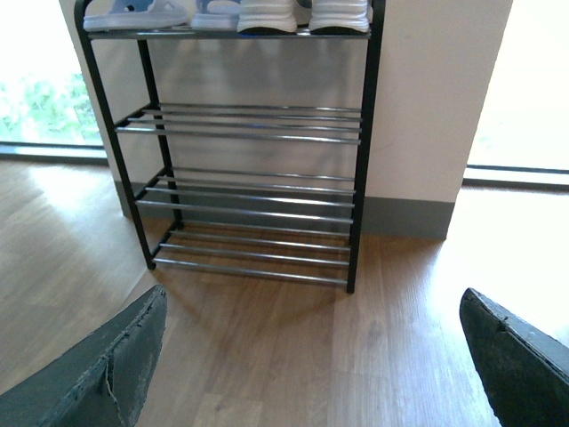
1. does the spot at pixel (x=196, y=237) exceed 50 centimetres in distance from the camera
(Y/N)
Y.
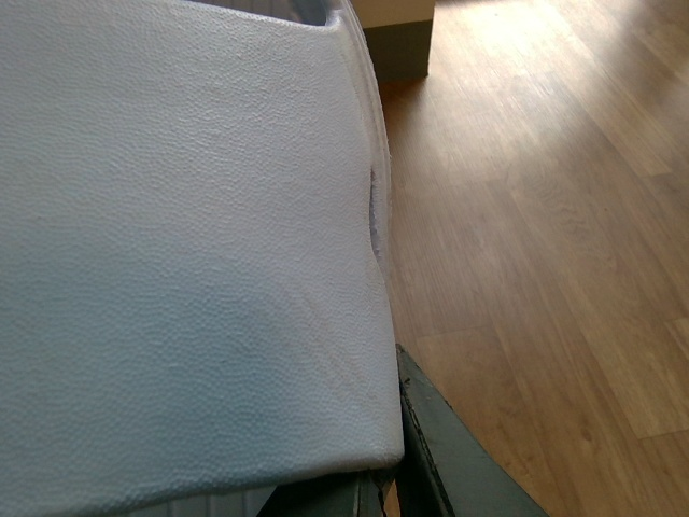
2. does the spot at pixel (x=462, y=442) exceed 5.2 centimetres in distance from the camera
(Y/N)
Y.
